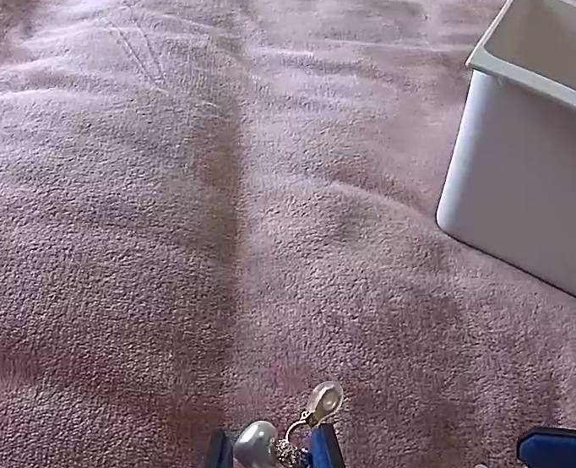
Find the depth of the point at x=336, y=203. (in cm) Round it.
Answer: Approximately 24 centimetres.
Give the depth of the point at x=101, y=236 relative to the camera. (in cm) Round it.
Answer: About 19 centimetres from the camera.
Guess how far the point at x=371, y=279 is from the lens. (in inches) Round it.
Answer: The point at x=371, y=279 sits about 8 inches away.
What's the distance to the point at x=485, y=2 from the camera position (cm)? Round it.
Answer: 50 centimetres.
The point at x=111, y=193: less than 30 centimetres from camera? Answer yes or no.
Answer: Yes.
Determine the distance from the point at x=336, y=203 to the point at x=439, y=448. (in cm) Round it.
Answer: approx 12 centimetres
